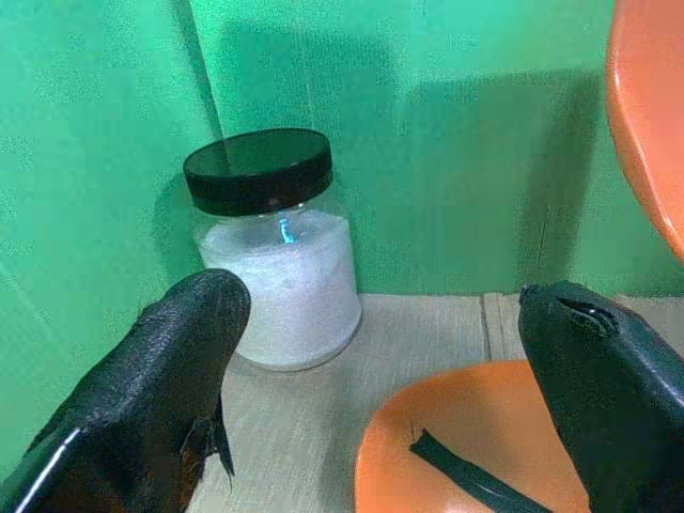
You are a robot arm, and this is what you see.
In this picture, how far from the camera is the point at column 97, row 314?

0.257 metres, roughly.

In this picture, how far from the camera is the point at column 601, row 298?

0.079 metres, roughly.

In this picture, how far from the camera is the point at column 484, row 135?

0.310 metres, roughly.

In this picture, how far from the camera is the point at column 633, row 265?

0.338 metres, roughly.

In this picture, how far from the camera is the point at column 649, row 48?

0.168 metres, roughly.

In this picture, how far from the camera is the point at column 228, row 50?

0.313 metres, roughly.

